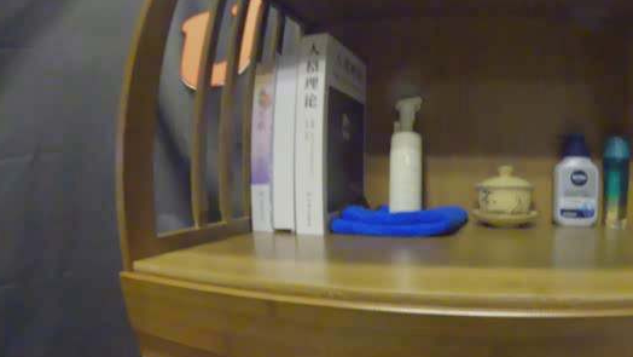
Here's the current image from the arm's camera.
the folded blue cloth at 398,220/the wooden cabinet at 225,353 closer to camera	the wooden cabinet
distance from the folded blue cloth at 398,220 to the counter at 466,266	0.158m
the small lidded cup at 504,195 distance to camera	0.422m
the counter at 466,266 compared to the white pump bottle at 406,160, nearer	the counter
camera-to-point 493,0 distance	0.463m
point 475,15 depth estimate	0.516m
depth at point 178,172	1.129m
